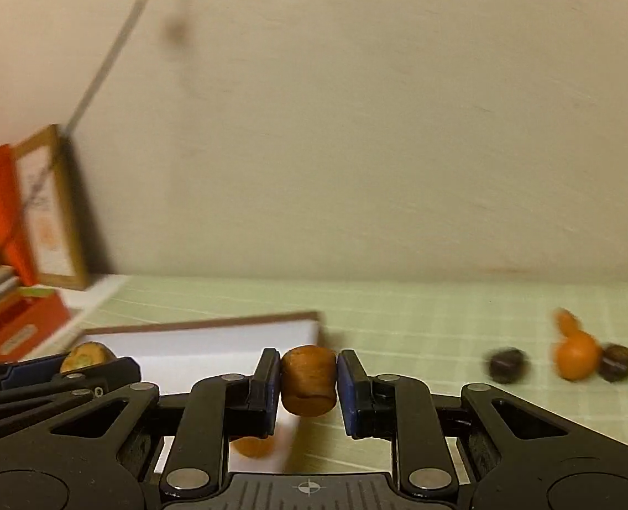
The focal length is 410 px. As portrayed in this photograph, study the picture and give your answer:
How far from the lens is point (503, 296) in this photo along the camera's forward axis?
0.427m

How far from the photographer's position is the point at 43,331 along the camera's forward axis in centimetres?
57.0

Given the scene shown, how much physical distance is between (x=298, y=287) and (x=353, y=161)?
18.1cm

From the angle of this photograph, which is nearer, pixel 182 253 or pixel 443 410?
pixel 443 410

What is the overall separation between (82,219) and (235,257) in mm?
402

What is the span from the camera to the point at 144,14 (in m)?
0.517

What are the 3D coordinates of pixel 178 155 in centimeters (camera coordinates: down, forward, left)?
(-15.3, 60.3, 20.8)

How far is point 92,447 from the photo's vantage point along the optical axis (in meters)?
0.059

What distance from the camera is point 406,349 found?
1.278 feet

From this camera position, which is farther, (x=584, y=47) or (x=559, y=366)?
(x=584, y=47)

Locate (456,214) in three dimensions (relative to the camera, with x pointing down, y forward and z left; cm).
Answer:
(-4.8, 46.7, -16.8)

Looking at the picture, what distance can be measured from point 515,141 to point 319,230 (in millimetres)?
278

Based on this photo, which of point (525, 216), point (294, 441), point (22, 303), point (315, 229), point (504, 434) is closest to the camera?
point (504, 434)

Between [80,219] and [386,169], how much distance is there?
66.0 centimetres

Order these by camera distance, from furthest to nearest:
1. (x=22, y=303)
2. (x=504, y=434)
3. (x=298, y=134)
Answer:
(x=22, y=303) → (x=298, y=134) → (x=504, y=434)

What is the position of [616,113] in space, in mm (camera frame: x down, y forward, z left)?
(-150, 334, -321)

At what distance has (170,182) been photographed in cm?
63.3

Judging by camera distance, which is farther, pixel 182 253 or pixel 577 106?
pixel 182 253

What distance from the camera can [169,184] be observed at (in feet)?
2.086

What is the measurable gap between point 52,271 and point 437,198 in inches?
31.44

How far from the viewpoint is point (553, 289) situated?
0.412 meters

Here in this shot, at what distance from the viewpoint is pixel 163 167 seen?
0.625 m

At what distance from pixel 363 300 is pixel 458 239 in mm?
136
